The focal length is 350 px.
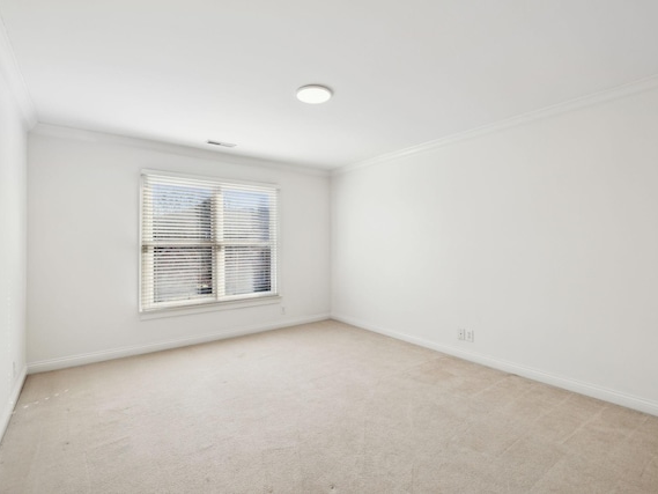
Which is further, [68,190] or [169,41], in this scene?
[68,190]

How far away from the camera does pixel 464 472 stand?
1.95m

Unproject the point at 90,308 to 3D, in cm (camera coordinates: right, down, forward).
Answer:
(-257, 66, 373)

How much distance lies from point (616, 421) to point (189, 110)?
14.0 feet

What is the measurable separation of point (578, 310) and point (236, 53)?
3382 mm

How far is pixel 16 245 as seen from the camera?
2.92 metres

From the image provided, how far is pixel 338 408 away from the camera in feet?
8.83

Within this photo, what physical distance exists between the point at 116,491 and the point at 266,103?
2.87 meters

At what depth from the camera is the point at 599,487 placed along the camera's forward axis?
1.84 meters

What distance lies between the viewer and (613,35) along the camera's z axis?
6.79ft

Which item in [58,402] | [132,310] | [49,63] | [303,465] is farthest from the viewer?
[132,310]

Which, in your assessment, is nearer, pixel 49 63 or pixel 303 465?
pixel 303 465

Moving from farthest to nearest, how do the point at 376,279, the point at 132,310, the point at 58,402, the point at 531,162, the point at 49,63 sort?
the point at 376,279 > the point at 132,310 > the point at 531,162 > the point at 58,402 > the point at 49,63

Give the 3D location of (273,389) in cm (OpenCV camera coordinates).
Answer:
(-49, 125, 305)

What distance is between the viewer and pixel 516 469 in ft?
6.50

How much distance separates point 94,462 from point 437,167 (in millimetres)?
4074

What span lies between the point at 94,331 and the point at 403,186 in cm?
401

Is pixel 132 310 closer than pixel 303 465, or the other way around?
pixel 303 465

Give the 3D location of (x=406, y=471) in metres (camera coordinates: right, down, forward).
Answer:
(0.44, 1.27, 1.96)

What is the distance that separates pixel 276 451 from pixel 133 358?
2580mm

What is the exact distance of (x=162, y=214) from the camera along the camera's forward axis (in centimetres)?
420

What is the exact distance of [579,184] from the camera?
3.00 metres

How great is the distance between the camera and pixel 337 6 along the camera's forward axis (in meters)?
1.82
